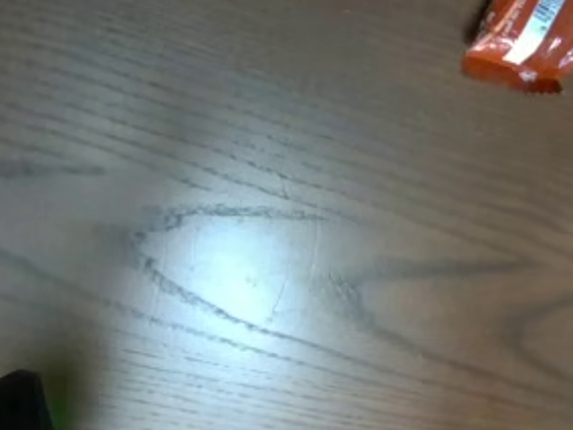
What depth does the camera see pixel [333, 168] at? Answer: 31.1 cm.
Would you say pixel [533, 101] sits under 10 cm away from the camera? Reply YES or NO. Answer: NO.
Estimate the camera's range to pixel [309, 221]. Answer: 32.3 cm.
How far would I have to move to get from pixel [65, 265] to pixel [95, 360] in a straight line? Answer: 5.7 cm.
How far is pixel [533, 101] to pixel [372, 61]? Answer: 8.0 cm.
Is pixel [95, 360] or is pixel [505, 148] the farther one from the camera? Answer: Pixel [95, 360].
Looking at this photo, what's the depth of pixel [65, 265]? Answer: 33.2 cm.
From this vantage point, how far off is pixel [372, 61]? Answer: 28.8 cm.
